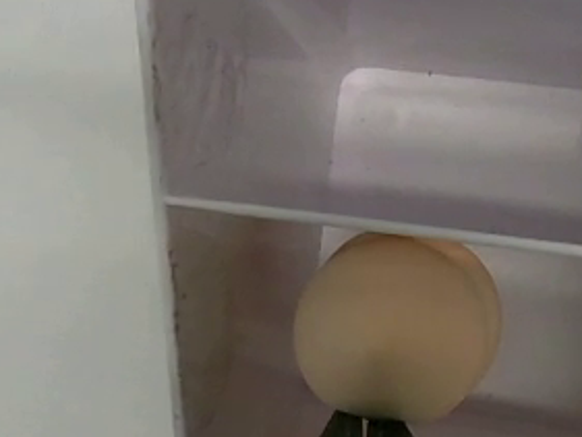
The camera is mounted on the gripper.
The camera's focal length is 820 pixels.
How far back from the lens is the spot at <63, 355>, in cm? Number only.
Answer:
25.2
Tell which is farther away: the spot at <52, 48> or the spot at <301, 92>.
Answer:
spot at <52, 48>
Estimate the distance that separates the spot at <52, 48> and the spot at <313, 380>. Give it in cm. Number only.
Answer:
16.1
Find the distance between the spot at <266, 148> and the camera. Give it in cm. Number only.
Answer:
16.9
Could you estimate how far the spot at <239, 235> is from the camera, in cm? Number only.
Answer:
15.6
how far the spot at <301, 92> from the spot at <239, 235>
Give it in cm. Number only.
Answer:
5.0
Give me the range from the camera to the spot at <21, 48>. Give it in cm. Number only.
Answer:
25.7
